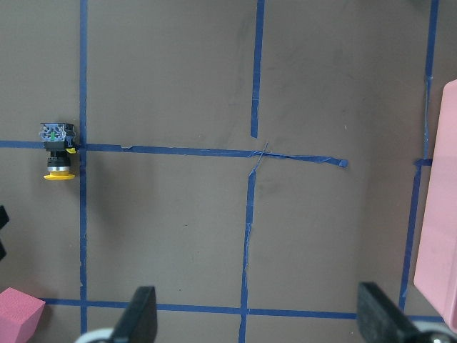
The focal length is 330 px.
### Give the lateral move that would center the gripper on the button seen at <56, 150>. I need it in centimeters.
left 24.6 centimetres

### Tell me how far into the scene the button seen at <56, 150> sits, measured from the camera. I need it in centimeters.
44.3 centimetres

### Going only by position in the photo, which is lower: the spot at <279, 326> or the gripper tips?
the spot at <279, 326>

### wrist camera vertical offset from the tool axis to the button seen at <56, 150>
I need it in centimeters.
up 5.8 centimetres

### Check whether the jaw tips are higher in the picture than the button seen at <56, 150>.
no

